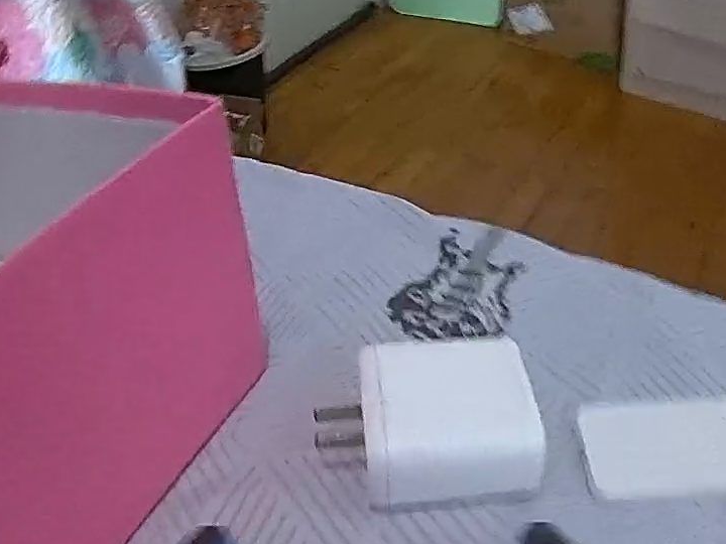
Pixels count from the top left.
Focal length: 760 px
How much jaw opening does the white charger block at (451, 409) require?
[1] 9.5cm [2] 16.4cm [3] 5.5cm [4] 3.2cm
[3] 5.5cm

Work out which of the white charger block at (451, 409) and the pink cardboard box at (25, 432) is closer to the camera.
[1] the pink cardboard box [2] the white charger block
[1] the pink cardboard box

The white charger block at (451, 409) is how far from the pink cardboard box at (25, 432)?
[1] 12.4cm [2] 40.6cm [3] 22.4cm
[1] 12.4cm

